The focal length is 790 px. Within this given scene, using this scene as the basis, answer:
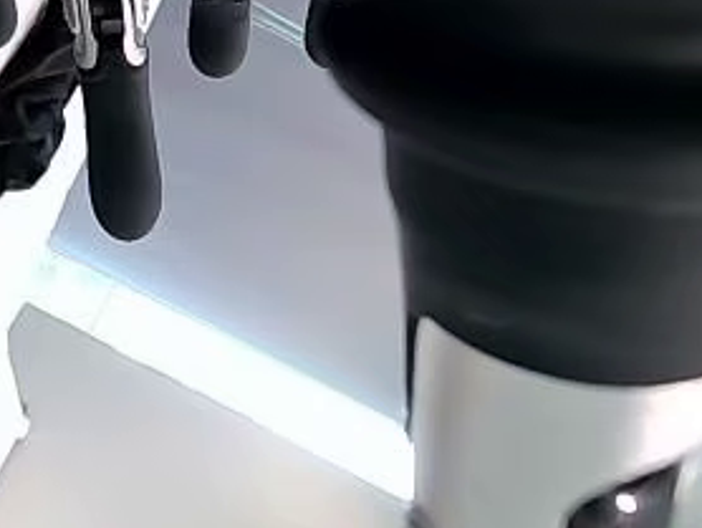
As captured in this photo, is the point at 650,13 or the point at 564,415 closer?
the point at 650,13

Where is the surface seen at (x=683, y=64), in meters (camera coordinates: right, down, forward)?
(0.025, -0.015, 0.065)

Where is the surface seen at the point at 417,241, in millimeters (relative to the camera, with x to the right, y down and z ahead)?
(7, -3, 89)

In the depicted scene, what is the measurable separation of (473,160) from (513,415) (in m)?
0.029

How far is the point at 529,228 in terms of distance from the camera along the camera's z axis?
8.0 cm

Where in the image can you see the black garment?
(21, 122)

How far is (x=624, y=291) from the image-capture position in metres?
0.080

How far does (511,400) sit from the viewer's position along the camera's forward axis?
9.0 centimetres

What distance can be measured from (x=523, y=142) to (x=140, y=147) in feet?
0.326

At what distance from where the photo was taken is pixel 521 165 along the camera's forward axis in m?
0.075

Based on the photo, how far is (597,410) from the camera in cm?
9.0

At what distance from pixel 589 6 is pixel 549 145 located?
13mm

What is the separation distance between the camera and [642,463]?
0.310ft

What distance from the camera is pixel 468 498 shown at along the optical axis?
9.9cm

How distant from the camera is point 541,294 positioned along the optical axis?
83 mm

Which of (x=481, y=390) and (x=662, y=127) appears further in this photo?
(x=481, y=390)
